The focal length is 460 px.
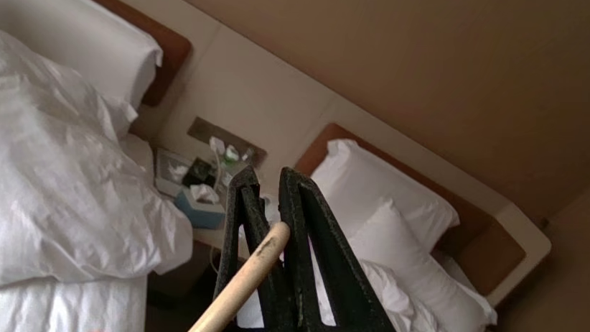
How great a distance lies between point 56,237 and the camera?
0.927 m

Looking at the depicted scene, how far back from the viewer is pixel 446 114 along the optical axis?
6.922 ft

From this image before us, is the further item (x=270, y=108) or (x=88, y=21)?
(x=270, y=108)

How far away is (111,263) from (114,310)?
11.4 centimetres

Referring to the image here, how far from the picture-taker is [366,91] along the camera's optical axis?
196.5 cm

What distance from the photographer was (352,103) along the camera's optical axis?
1958 millimetres

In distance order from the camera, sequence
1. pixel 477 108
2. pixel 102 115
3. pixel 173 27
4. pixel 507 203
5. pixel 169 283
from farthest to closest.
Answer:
pixel 507 203, pixel 477 108, pixel 169 283, pixel 173 27, pixel 102 115

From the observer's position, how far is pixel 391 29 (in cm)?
183.6

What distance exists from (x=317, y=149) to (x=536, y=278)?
1455 millimetres

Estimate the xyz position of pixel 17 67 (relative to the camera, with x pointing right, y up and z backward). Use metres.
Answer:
(-0.646, 0.230, -1.033)

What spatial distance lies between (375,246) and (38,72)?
4.606 feet

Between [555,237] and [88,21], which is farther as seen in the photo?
[555,237]

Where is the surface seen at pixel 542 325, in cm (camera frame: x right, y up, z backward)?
(123.5, -80.6, -245.5)

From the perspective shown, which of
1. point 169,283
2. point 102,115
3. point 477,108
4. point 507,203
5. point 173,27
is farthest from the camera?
point 507,203

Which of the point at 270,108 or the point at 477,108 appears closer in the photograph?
the point at 270,108

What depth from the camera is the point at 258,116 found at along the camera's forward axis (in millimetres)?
1891

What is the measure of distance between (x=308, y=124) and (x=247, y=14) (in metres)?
0.517

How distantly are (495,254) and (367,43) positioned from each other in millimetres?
1276

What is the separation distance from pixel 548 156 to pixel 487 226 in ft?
1.419

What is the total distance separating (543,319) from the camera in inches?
96.81

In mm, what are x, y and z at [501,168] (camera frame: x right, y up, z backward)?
(967, -17, -2353)

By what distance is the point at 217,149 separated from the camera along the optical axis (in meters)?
1.896

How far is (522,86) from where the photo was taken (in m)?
2.109
